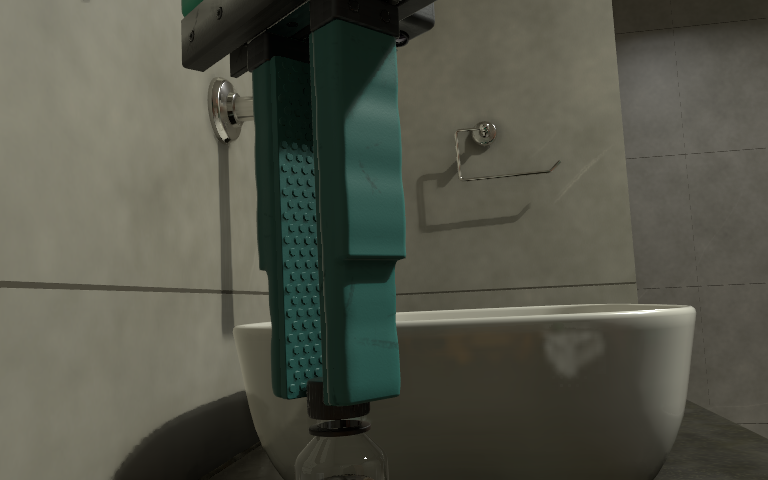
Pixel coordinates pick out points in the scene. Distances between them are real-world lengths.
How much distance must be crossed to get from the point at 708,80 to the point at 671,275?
2.992 ft

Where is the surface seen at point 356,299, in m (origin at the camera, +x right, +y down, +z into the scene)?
(-0.008, 0.018, 0.193)

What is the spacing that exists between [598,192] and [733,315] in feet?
6.466

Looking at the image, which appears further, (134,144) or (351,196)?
(134,144)

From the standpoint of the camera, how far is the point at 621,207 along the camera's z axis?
1198 millimetres

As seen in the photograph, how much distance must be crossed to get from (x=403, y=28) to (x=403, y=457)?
0.248m

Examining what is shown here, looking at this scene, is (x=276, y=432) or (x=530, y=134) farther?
(x=530, y=134)

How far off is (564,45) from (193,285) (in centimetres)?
96.5

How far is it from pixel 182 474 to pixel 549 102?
3.244ft

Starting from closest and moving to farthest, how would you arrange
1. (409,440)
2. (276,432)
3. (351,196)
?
(351,196) → (409,440) → (276,432)

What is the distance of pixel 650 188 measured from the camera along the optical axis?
9.428ft

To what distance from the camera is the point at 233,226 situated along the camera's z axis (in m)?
0.654

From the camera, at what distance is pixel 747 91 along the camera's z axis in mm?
2849

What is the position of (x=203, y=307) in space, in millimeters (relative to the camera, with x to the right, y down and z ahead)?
(-164, 61, 572)

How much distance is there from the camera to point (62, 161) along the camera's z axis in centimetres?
38.9

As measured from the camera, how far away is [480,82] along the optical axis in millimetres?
1263

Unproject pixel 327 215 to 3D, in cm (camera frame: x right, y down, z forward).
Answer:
(-1.7, -0.8, 19.4)

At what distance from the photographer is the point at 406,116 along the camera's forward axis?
4.200 ft

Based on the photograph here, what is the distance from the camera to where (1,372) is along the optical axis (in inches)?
12.98

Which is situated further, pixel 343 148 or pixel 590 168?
pixel 590 168

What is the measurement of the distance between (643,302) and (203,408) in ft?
8.645

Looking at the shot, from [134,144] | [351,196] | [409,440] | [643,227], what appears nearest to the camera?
[351,196]

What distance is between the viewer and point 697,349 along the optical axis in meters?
2.778
